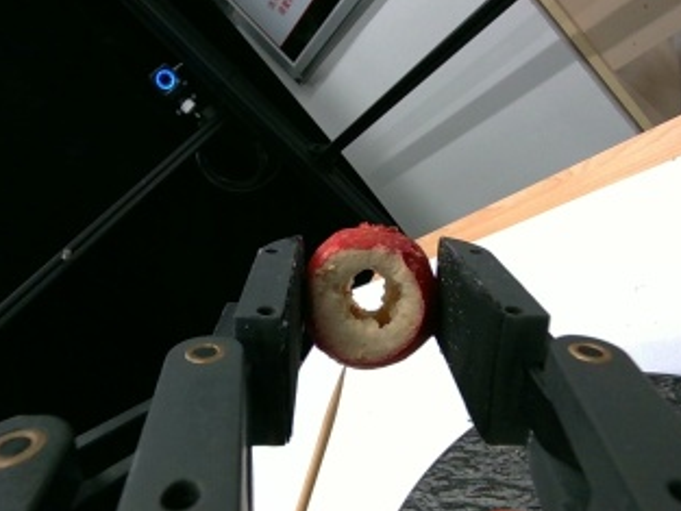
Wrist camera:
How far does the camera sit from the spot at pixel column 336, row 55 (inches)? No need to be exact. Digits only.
56
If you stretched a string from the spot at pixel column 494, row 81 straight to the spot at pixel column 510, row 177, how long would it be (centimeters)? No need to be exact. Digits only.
30
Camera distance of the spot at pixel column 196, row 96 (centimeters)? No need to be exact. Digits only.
137
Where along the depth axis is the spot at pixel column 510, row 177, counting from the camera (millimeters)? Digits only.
1455
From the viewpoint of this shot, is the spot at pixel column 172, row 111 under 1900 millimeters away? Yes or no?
Yes.
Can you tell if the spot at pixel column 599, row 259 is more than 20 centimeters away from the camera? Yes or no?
Yes.
